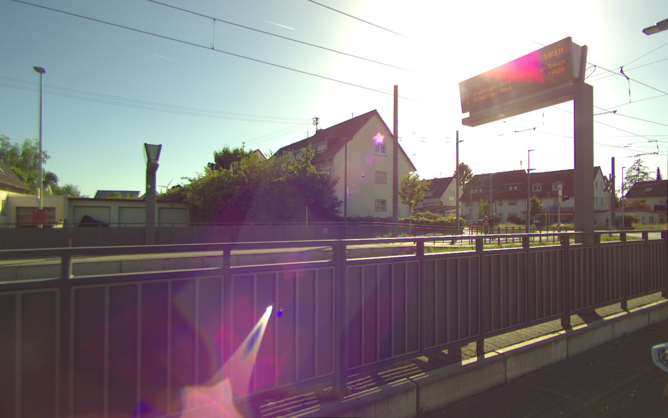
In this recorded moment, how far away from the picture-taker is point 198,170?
25292 millimetres

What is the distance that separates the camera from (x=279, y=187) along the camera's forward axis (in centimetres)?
2676

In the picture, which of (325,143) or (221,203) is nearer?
(221,203)

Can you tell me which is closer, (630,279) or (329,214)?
(630,279)

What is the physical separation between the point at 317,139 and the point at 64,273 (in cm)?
2891

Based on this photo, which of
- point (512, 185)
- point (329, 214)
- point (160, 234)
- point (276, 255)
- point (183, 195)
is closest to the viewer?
point (276, 255)

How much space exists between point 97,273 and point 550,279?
953 cm

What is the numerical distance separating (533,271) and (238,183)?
2123 cm

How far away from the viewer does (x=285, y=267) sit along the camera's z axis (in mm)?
9067

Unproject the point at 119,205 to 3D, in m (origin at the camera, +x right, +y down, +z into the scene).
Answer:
(-17.00, -0.47, 26.88)

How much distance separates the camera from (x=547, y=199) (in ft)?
214

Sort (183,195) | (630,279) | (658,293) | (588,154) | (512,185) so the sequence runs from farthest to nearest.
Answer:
1. (512,185)
2. (183,195)
3. (658,293)
4. (630,279)
5. (588,154)

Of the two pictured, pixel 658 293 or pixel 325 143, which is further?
pixel 325 143

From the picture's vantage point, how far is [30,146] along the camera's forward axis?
48339mm

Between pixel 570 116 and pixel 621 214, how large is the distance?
227ft

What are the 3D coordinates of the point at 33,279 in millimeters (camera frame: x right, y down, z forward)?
(-6534, 1401, 7386)

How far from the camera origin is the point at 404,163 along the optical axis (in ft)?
123

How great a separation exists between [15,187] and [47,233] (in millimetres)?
24227

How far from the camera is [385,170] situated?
35923mm

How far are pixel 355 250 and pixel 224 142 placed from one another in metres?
34.5

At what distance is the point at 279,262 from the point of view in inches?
425

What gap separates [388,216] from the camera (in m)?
29.1

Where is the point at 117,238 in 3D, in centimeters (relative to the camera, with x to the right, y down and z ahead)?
(-714, 84, 1115)
